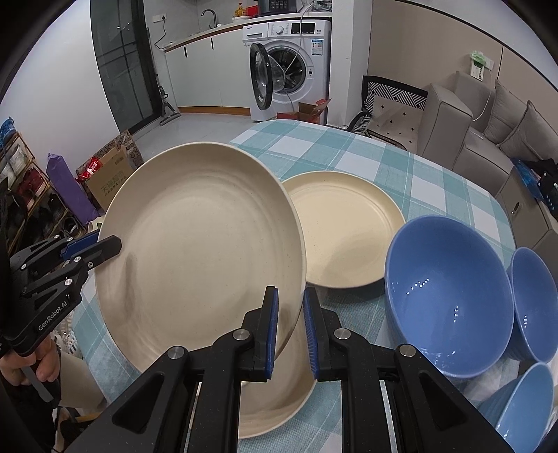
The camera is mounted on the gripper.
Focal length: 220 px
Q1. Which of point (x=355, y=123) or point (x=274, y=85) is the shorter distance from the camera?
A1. Point (x=274, y=85)

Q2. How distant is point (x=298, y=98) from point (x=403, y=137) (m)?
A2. 0.877 meters

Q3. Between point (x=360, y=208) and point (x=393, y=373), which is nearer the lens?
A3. Point (x=393, y=373)

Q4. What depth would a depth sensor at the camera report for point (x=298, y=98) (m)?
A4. 1.197 meters

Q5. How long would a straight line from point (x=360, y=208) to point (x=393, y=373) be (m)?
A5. 0.270 meters

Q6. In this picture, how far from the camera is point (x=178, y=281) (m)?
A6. 0.152 meters

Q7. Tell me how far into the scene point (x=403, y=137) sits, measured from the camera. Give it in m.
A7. 1.384 meters

